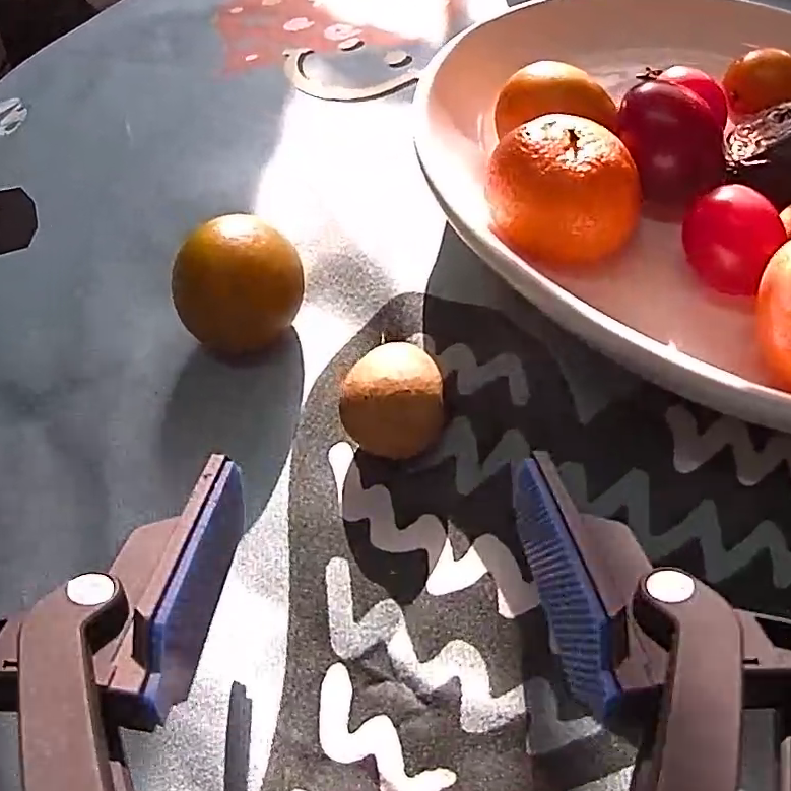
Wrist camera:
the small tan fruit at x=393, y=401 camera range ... 14.0 cm
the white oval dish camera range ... 21.4 cm
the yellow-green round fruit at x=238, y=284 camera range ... 16.4 cm
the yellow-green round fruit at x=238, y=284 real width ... 3.8 cm
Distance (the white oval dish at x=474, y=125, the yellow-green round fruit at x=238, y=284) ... 10.5 cm
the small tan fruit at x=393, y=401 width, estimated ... 2.5 cm
